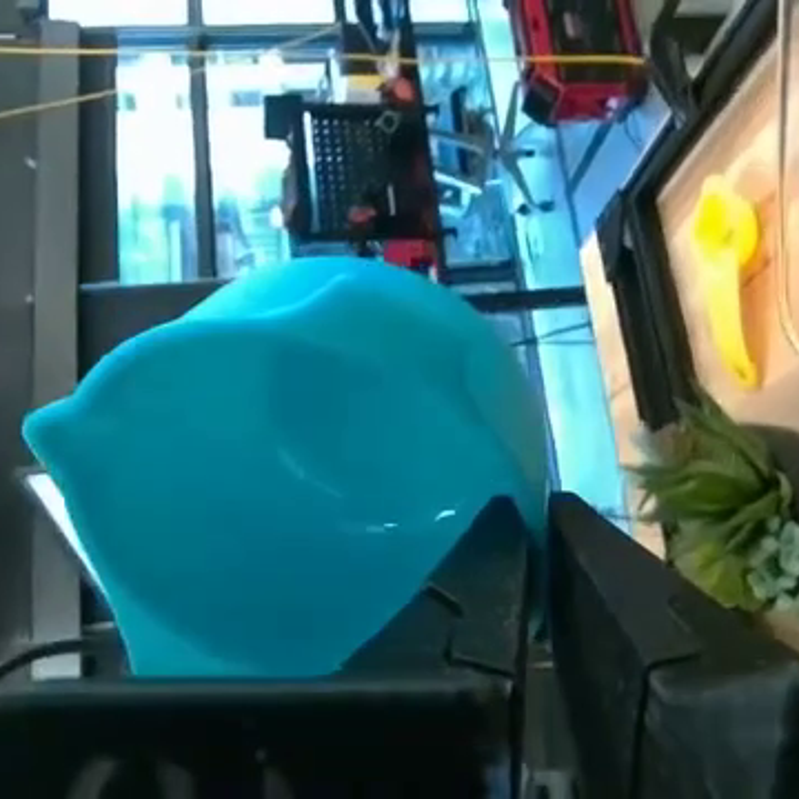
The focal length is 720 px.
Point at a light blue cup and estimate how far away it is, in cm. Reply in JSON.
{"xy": [280, 451], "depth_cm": 12.0}
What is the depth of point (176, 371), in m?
0.110
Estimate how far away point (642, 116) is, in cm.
247.5
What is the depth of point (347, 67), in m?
2.465
